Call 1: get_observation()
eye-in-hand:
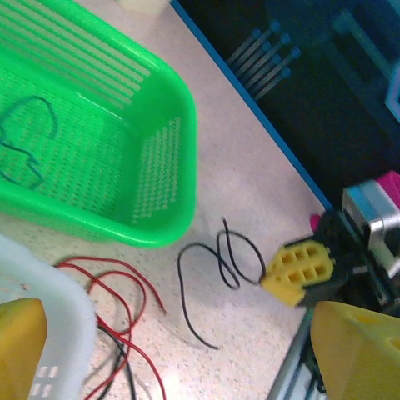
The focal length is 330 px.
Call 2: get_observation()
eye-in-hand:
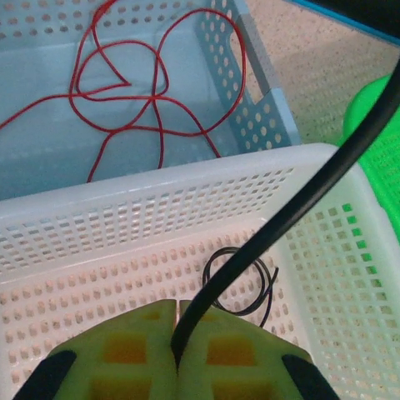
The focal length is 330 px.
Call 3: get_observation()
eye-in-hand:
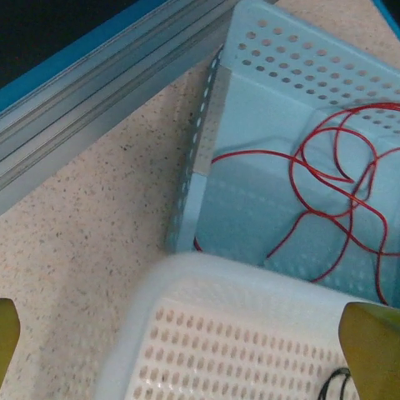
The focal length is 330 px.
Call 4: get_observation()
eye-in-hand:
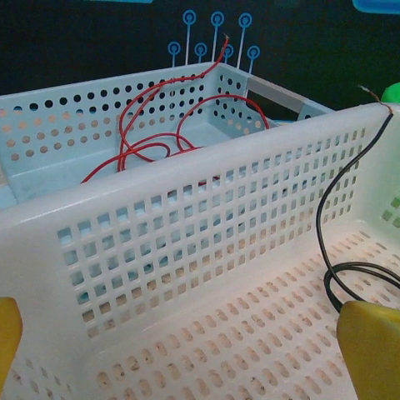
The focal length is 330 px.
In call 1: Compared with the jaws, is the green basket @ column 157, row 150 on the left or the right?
left

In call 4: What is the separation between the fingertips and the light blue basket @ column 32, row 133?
~11.1 in

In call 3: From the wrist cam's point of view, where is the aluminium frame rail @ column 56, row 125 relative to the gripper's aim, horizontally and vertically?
4.0 in left; 0.2 in up

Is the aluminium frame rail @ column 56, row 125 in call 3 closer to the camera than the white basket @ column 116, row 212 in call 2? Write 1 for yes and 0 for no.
0

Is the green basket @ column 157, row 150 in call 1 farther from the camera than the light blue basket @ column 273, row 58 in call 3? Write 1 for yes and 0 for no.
1

